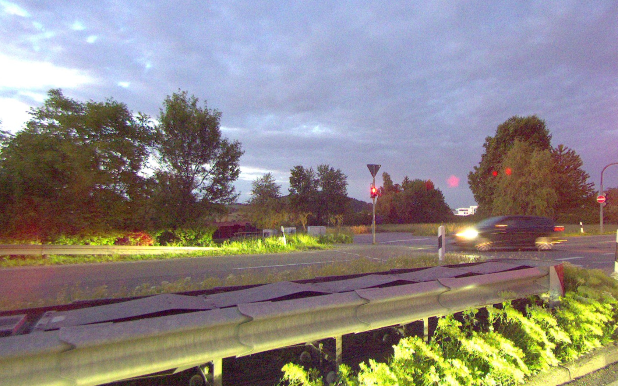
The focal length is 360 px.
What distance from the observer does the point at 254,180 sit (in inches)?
2970

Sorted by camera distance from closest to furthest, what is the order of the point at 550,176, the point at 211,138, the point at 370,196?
the point at 211,138 → the point at 370,196 → the point at 550,176

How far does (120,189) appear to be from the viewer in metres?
16.3

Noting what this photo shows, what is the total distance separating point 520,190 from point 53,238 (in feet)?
112

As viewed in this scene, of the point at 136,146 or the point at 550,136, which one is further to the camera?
the point at 550,136

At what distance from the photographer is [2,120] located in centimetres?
1598

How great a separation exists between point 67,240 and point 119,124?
4.97m

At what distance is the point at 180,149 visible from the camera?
16.2 metres

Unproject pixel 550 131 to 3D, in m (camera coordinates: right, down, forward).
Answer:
(25.59, -6.29, 37.22)

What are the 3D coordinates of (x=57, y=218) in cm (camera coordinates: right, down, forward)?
(-1029, 104, 1541)

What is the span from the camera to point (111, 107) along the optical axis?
47.3 ft

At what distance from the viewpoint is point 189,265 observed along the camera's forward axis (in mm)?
11210

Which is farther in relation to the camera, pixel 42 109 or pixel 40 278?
pixel 42 109

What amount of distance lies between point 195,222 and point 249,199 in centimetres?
5410

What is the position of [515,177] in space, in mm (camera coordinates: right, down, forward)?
(19135, -1364, 32598)

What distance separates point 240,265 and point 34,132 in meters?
11.3

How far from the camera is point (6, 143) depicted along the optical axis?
15.9 m

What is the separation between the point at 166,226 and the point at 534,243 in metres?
16.2

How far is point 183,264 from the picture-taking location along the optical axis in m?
11.5

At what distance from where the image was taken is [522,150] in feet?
108

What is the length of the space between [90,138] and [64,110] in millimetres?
1310

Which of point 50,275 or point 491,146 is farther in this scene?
point 491,146

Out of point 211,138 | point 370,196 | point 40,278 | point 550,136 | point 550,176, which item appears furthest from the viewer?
point 550,136
